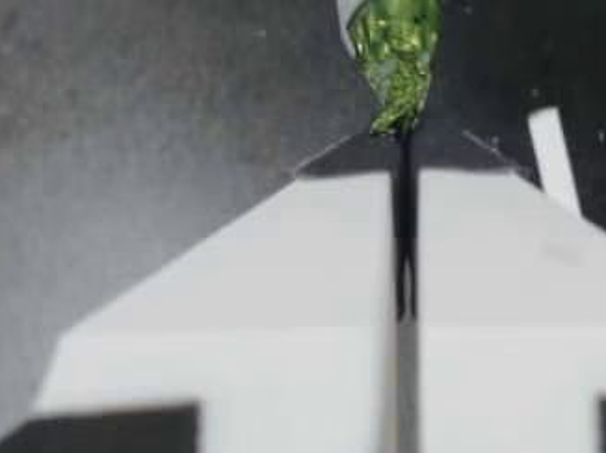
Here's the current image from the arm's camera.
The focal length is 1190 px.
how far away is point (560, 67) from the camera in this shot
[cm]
36.3
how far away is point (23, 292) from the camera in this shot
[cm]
40.7
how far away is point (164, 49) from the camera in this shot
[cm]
41.4
